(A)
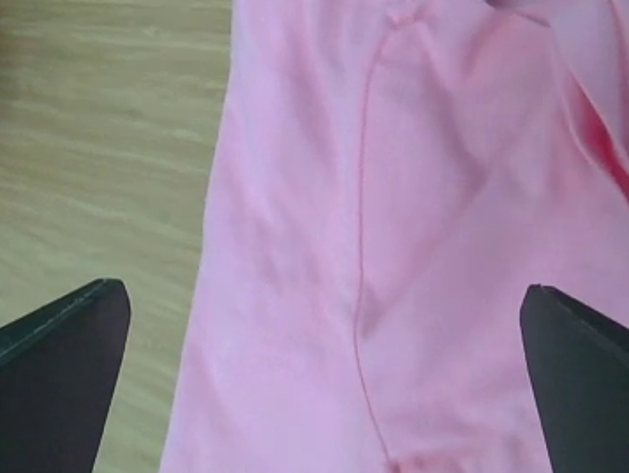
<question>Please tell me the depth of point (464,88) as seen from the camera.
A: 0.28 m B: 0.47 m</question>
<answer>A</answer>
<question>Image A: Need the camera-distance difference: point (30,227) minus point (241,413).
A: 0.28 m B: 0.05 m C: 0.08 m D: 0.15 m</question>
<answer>C</answer>
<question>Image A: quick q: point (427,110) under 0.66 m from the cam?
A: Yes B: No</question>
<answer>A</answer>
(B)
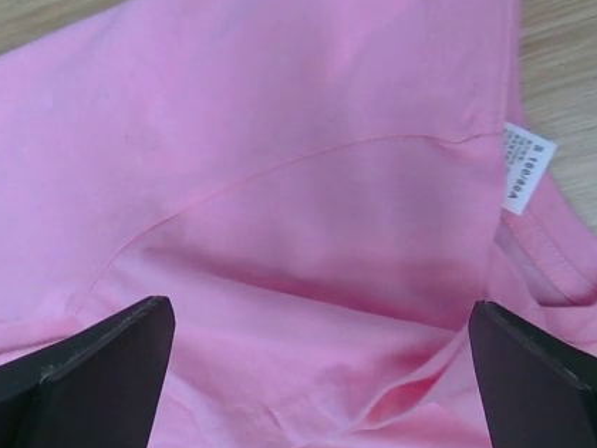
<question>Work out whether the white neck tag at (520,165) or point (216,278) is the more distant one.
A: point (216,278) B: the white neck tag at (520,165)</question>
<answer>A</answer>
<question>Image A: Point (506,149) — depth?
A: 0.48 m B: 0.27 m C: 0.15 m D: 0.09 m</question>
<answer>B</answer>
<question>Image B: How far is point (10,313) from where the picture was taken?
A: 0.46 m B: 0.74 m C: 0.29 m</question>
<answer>C</answer>
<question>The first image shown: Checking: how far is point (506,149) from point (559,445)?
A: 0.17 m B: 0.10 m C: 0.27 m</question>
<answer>A</answer>
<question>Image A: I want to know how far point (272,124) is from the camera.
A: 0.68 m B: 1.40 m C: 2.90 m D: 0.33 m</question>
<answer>D</answer>
